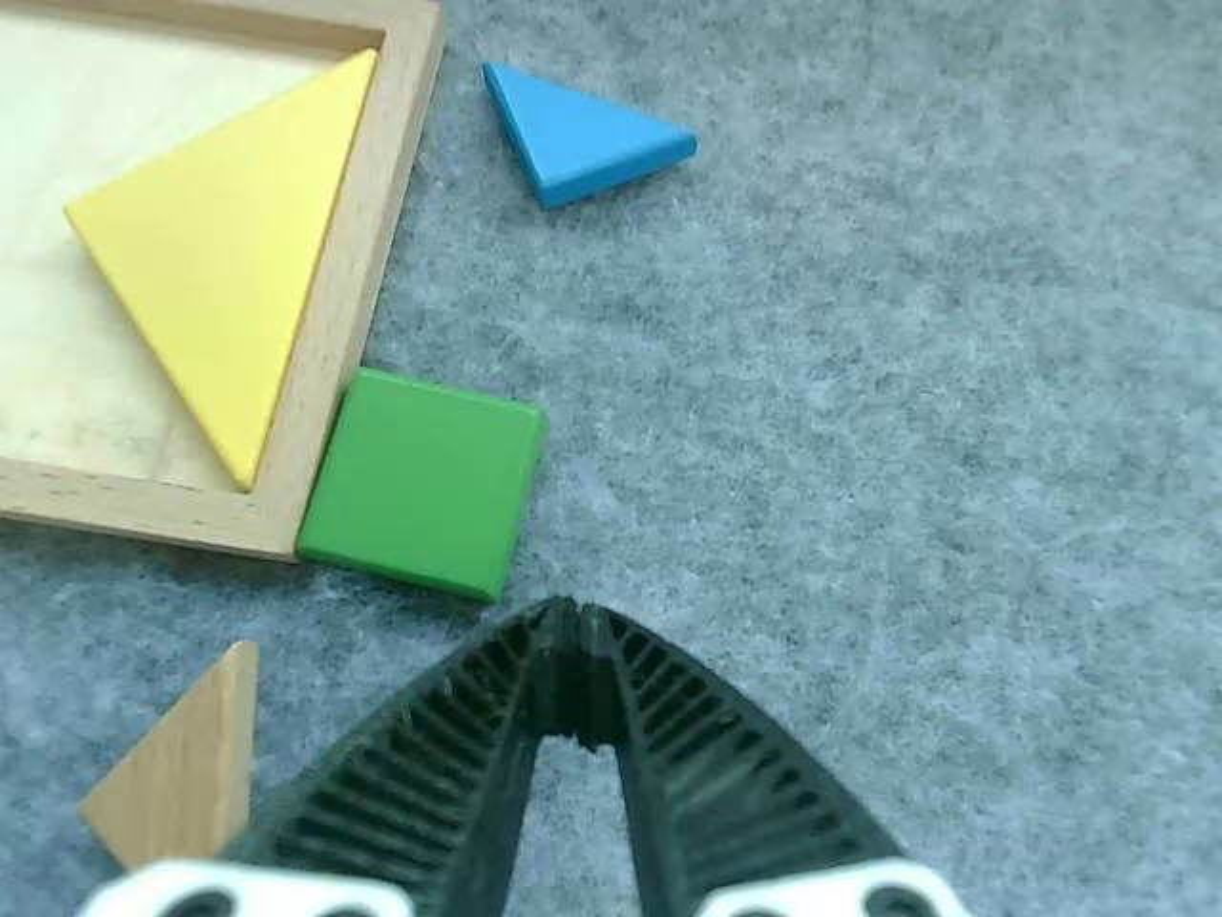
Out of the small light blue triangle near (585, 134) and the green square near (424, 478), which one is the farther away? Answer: That's the small light blue triangle.
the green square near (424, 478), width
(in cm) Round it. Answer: About 4 cm across.
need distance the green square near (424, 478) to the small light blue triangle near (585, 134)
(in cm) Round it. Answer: It comes to 8 cm.
